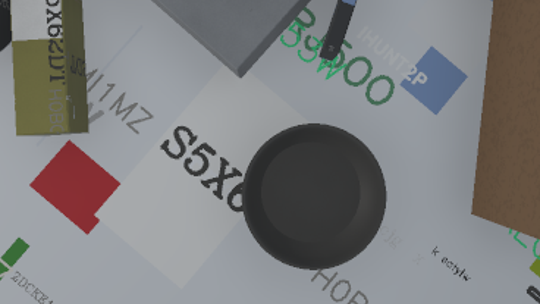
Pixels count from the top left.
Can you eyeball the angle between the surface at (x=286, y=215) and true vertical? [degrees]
90
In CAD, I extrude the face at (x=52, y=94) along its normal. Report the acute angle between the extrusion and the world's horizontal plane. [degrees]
90
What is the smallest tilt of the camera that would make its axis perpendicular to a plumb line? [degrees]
88
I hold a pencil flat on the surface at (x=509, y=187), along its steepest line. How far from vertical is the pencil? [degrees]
0
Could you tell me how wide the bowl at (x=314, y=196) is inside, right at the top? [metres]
0.078
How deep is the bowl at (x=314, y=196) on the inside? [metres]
0.020
